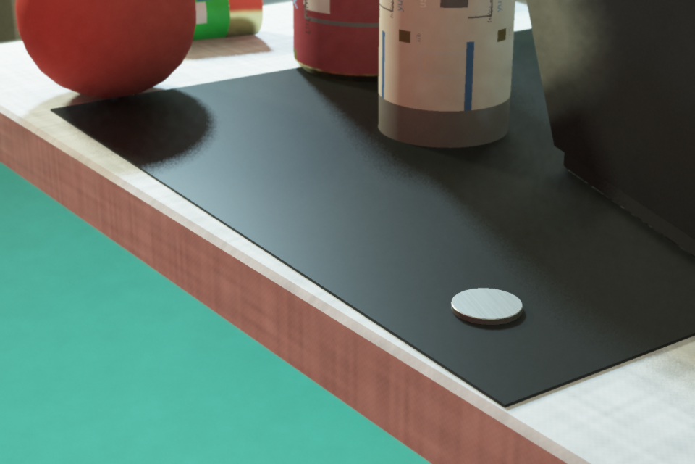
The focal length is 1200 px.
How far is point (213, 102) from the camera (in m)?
0.53
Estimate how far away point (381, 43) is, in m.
0.48
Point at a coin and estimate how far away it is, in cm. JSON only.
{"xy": [486, 306], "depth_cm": 33.9}
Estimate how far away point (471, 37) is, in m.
0.46
